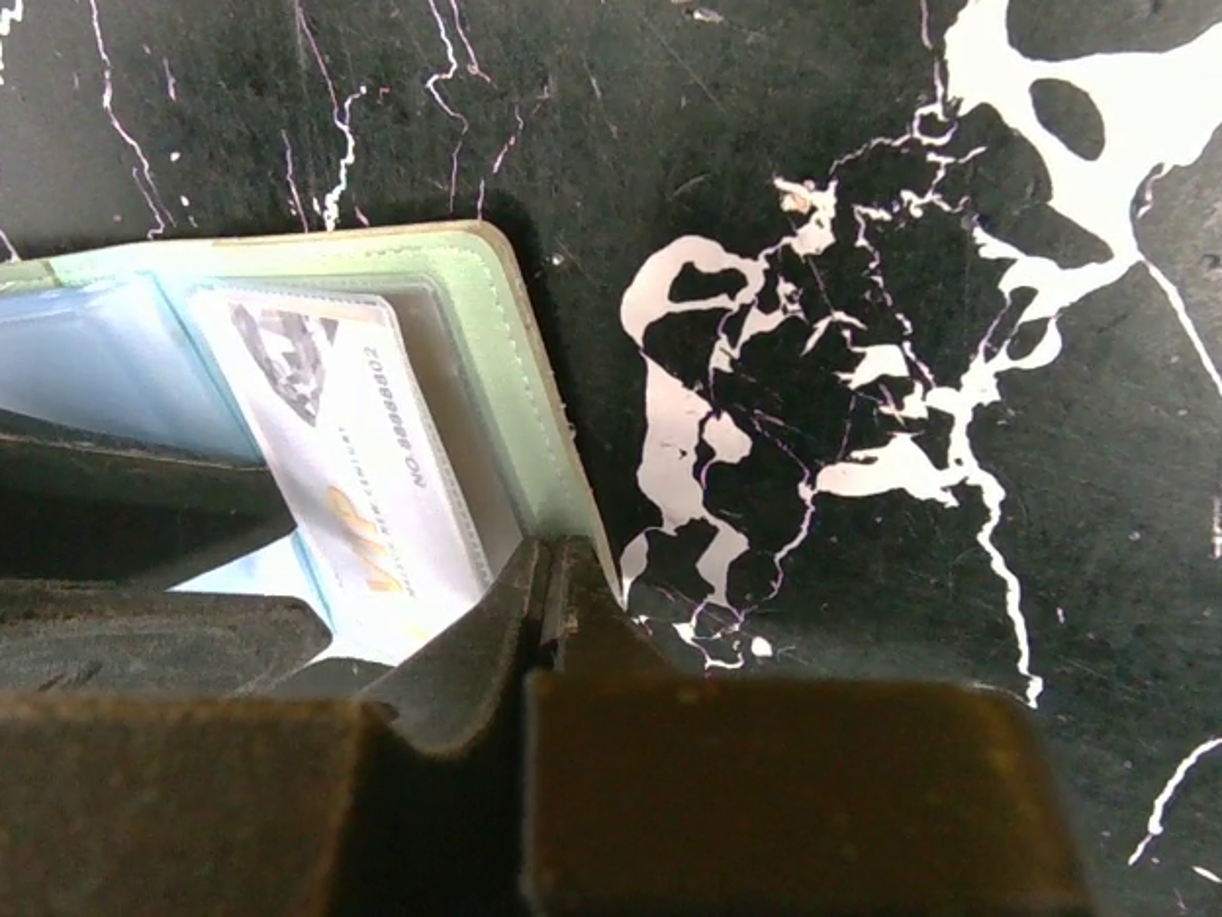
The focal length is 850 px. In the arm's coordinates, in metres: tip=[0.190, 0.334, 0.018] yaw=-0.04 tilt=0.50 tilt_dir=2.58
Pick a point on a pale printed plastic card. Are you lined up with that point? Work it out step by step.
Pale printed plastic card: at (308, 349)
Spot straight below the gripper: (563, 537)
Gap right in the picture ≈ -0.041 m
Gap up in the picture ≈ 0.033 m
Picture right, in the arm's axes = (cos(yaw), sin(yaw)) = (cos(-0.04), sin(-0.04)) = (0.999, -0.040)
Picture up, in the arm's axes = (-sin(yaw), cos(yaw)) = (0.040, 0.999)
Move = gap right × picture right + gap up × picture up = -0.041 × (0.999, -0.040) + 0.033 × (0.040, 0.999) = (-0.040, 0.035) m
Goal = tip + move = (0.190, 0.334) + (-0.040, 0.035) = (0.150, 0.369) m
Distance to move = √((-0.040)² + 0.035²) = 0.053 m
Lined up (within 0.02 m)? 0.053 ≥ 0.02, so no
